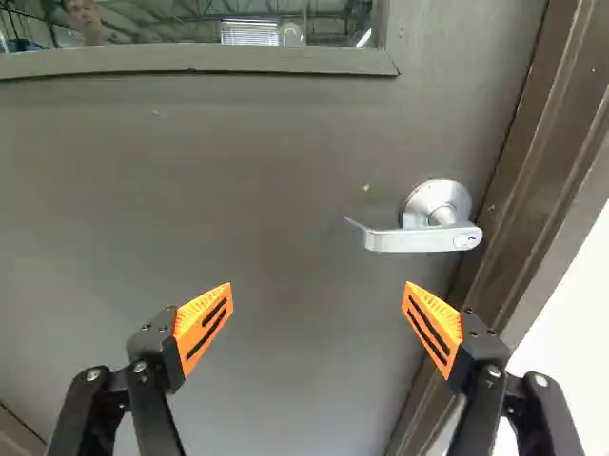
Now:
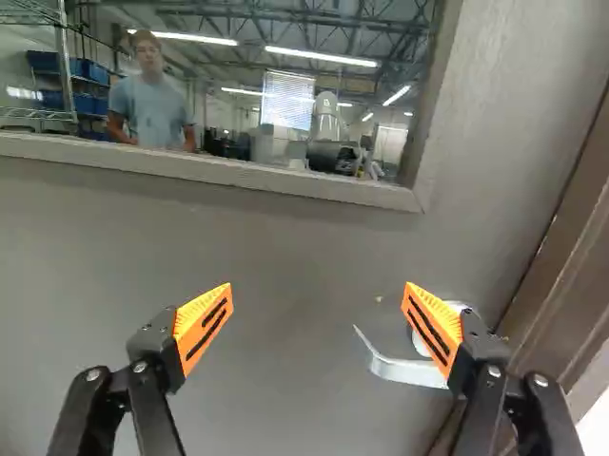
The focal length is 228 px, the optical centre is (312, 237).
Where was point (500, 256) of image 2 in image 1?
[481, 119]
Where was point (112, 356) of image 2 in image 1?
[114, 292]
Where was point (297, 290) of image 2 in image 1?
[283, 188]
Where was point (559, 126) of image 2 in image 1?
out of view
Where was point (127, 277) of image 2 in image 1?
[108, 202]
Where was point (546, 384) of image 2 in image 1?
on the gripper
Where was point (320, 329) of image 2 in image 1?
[312, 228]
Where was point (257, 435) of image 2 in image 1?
[271, 347]
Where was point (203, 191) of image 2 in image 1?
[163, 84]
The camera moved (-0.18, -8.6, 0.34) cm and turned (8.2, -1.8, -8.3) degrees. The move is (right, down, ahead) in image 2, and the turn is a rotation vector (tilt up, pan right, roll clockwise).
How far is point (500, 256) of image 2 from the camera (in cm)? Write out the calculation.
Same point in image 1: (481, 119)
Lens distortion: small
With the camera's turn undone = (481, 119) rotated by (-8.2, 1.8, 8.3) degrees = (495, 180)
Disparity in y = 180 - 256 = -76 px
Pixels from centre = 180 - 237 = -57 px
Depth = (focal length * move down - pixels from centre * move ahead) / disparity = (228 * (-8.6) - (-57) * 0.34) / (-76) = (-1960.8 - (-19.38)) / (-76) = -1941.42 / (-76) = 25.5 cm
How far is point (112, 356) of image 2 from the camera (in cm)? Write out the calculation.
Same point in image 1: (114, 292)
Lens distortion: small
With the camera's turn undone = (114, 292) rotated by (-8.2, 1.8, 8.3) degrees = (111, 296)
Disparity in y = 296 - 356 = -60 px
Pixels from centre = 296 - 237 = 59 px
Depth = (focal length * move down - pixels from centre * move ahead) / disparity = (228 * (-8.6) - 59 * 0.34) / (-60) = (-1960.8 - 20.06) / (-60) = -1980.86 / (-60) = 33.0 cm
